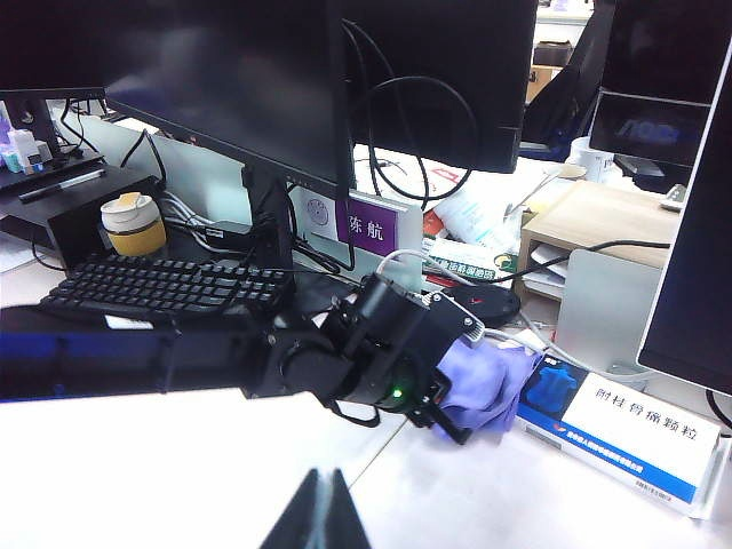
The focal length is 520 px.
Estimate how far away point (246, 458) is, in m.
0.559
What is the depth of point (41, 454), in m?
0.572
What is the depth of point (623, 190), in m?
0.781
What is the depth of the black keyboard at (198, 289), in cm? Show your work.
Actual size ~ 35.4 cm
Opposite edges: (62, 282), (290, 295)
Size in the image = sqrt((290 - 62)**2 + (295 - 282)**2) = 228 px
Distance from the camera = focal length * actual size / size in the image = 520 * 35.4 / 228 = 80.7 cm
